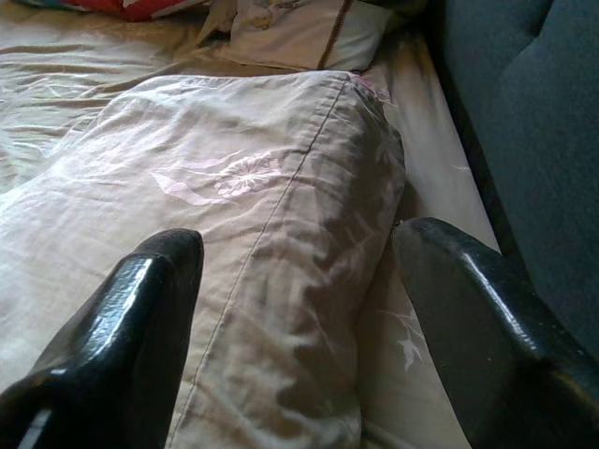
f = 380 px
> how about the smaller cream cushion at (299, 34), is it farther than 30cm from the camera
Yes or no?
Yes.
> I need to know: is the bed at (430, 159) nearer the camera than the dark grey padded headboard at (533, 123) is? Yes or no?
No.
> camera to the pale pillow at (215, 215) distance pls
31.3cm.
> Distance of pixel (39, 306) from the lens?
27.8cm.
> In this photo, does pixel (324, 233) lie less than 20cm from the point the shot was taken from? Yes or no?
No.
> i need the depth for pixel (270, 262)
27.4cm.
